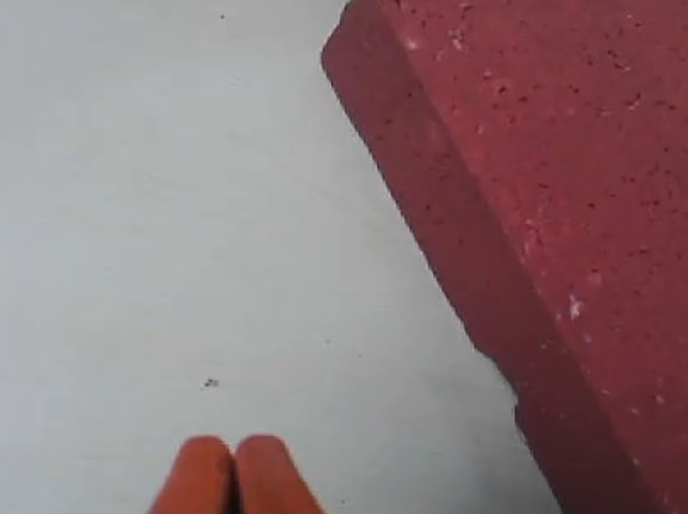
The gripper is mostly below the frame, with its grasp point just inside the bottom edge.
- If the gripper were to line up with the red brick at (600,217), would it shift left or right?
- From what I can see, right.
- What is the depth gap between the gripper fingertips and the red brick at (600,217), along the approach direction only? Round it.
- Around 0.10 m to go.
